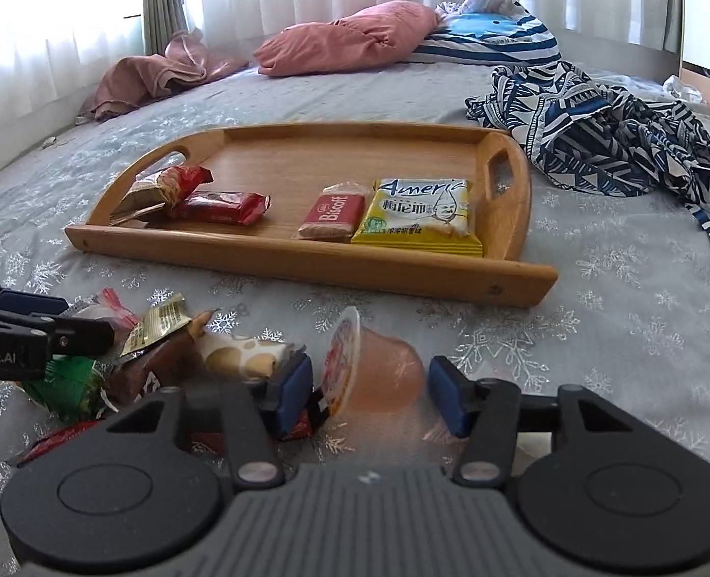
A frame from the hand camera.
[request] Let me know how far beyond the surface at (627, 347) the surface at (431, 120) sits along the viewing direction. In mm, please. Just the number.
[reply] 297
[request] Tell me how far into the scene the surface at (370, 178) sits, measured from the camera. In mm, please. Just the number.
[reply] 311
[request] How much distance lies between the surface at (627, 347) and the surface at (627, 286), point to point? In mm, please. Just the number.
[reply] 53
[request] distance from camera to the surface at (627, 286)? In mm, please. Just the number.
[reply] 187
